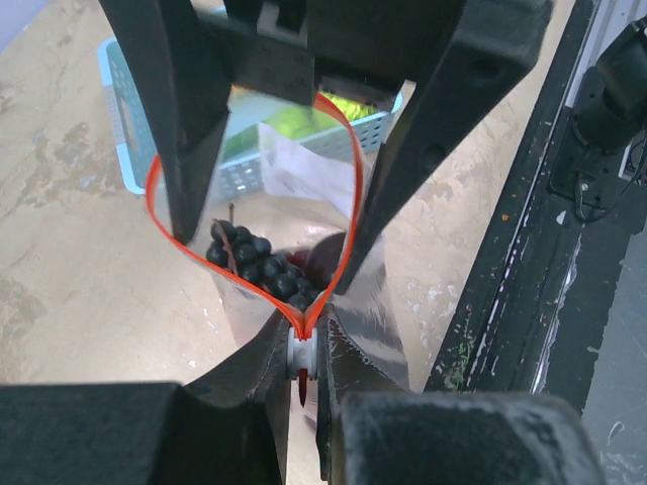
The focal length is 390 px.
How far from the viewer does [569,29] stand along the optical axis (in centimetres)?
54.5

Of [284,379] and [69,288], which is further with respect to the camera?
[69,288]

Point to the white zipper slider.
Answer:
(301, 356)

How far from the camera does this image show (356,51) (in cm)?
12.7

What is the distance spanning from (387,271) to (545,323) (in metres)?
0.173

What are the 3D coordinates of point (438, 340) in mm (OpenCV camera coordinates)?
(115, 99, 413)

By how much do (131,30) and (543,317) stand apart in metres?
0.436

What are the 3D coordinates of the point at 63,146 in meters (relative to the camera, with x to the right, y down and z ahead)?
(-0.340, -0.128, 0.498)

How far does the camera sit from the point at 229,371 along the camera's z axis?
0.278 ft

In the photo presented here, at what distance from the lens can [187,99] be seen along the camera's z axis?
0.134 meters

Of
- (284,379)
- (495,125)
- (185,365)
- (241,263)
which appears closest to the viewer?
(284,379)

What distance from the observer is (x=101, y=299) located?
1.417 ft

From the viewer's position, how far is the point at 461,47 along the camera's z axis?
0.302 feet

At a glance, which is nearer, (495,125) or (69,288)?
(69,288)

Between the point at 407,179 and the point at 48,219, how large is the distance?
491 millimetres

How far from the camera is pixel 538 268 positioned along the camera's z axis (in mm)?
432

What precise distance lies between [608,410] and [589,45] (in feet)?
1.535

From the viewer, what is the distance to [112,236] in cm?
45.6
